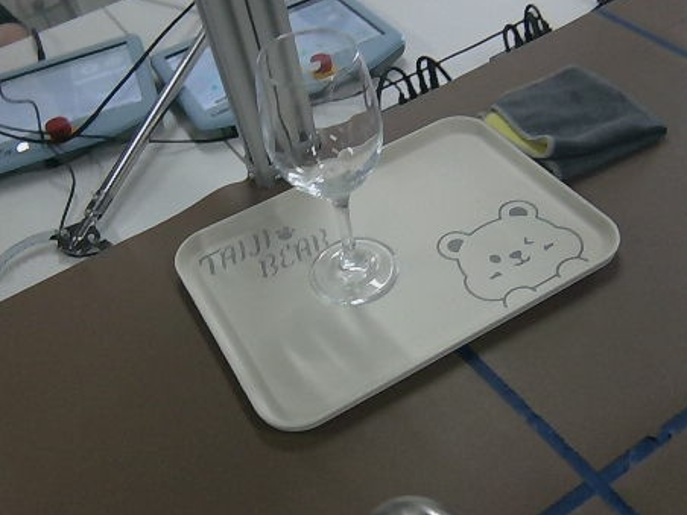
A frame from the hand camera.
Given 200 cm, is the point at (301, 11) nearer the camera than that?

yes

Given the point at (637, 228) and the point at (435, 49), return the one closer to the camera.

the point at (637, 228)

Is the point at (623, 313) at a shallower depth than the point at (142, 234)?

yes

